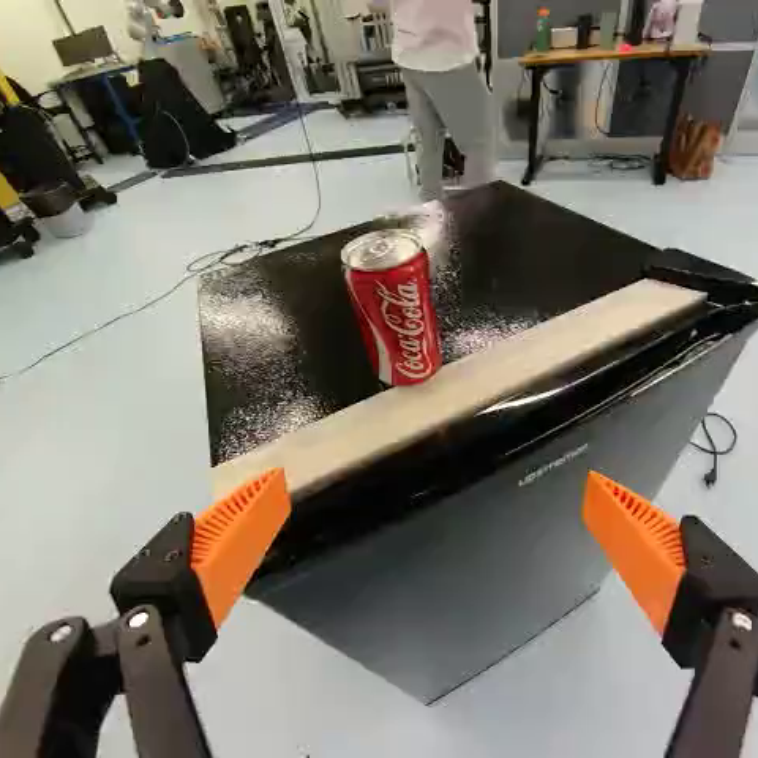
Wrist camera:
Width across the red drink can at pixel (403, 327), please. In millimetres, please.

roughly 53 millimetres

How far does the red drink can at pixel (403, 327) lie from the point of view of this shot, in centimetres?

Depth: 26.5 centimetres.

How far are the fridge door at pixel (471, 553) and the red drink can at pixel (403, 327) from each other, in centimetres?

21.8 centimetres or so.

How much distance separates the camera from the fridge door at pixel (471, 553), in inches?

Somewhere near 13.7 inches.

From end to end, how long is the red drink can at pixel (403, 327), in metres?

0.113 metres.

